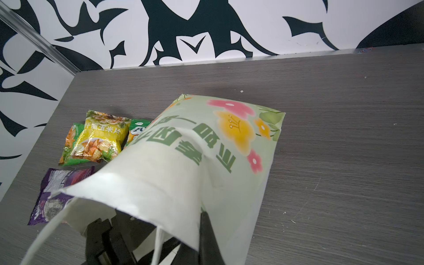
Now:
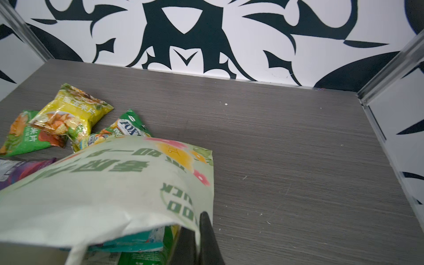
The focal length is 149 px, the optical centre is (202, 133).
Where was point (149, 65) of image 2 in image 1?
[160, 60]
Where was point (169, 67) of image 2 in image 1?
[180, 59]
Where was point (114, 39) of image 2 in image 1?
[123, 42]
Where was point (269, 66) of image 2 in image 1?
[293, 34]
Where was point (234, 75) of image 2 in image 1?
[250, 53]
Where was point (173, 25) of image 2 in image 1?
[174, 13]
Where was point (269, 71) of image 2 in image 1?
[293, 41]
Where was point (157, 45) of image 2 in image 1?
[163, 38]
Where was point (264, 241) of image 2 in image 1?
[289, 240]
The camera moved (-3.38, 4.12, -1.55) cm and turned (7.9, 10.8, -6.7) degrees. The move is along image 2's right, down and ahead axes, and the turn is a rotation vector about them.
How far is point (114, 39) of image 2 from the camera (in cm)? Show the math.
Match in image 1: (123, 42)
Lens distortion: small, but non-square pixels can throw off triangulation
Estimated depth ~ 51.6 cm
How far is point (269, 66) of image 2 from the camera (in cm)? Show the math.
Match in image 1: (293, 34)
Lens distortion: small, but non-square pixels can throw off triangulation
Estimated depth ~ 48.4 cm
